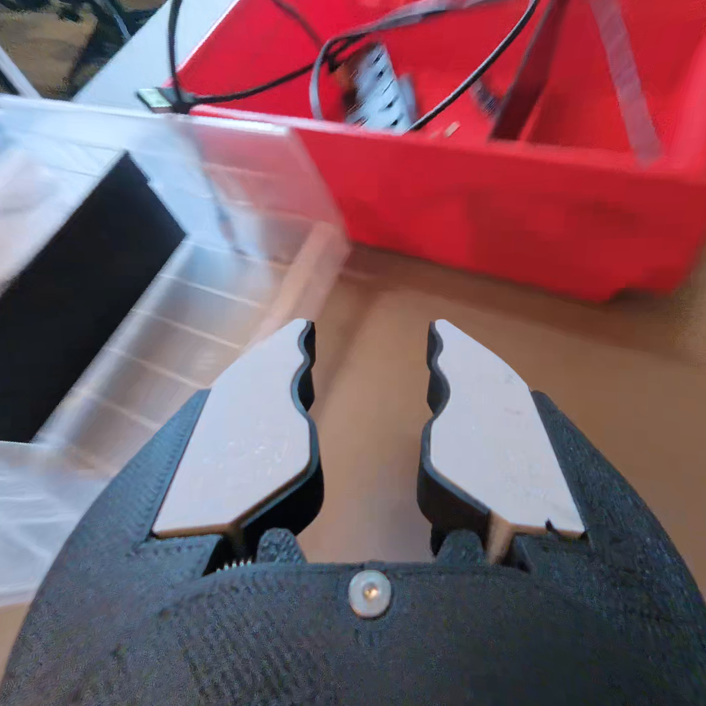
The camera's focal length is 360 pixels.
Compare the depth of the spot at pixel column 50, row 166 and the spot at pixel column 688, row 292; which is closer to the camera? spot at pixel column 688, row 292
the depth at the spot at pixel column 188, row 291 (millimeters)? 290
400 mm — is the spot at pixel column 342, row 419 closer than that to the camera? Yes.
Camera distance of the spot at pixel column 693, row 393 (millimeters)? 180
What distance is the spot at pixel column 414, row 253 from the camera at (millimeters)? 244
